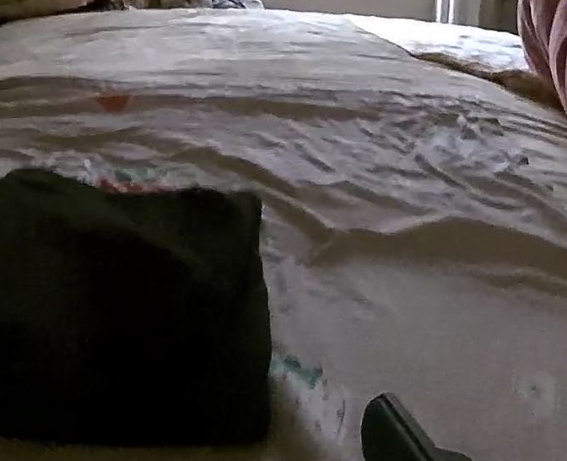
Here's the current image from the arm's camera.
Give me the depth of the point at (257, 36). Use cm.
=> 121 cm.
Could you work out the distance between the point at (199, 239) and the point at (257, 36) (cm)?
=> 103 cm.
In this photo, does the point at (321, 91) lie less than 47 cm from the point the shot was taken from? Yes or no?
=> No.
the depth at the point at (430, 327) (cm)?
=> 32 cm.
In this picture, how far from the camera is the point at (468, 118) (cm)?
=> 68 cm.
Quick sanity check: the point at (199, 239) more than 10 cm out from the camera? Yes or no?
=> Yes.
